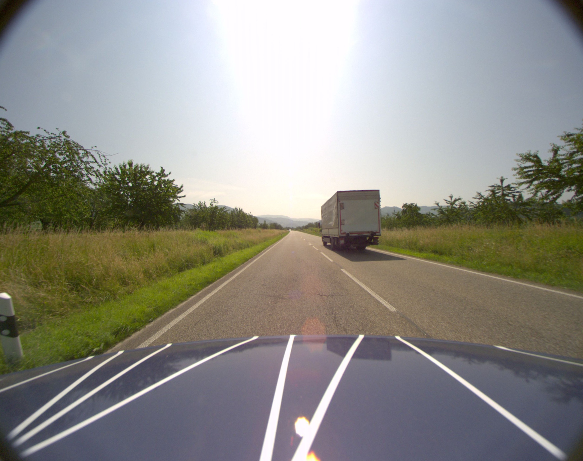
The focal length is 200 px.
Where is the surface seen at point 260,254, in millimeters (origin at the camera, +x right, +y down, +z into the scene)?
(-2337, 1589, 14793)

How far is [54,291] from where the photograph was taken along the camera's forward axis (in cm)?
430

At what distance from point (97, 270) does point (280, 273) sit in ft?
17.8

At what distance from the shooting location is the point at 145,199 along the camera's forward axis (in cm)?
2035

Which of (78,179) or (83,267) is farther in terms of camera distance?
(78,179)

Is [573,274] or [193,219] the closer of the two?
[573,274]

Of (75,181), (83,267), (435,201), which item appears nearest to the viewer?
(83,267)

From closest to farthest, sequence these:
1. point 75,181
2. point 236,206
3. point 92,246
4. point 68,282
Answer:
point 68,282 < point 92,246 < point 75,181 < point 236,206

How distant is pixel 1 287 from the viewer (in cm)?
393

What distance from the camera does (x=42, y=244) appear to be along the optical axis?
17.9 ft

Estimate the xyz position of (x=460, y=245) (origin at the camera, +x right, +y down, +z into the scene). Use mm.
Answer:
(9223, 665, 11212)

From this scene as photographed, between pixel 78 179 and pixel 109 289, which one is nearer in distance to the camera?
pixel 109 289

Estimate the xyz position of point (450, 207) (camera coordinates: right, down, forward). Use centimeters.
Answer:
(1959, -310, 2540)

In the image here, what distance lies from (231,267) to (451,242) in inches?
476

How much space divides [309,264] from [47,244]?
8.81 meters

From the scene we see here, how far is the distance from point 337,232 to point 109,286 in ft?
33.8

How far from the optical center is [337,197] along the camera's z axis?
1213 centimetres

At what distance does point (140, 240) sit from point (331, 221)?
35.4ft

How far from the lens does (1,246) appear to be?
4.59m

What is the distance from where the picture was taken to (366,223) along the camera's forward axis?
10573 mm

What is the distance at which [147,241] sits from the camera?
9.08 m

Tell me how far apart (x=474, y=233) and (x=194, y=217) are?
145 feet

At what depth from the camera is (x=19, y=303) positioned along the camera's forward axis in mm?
3817
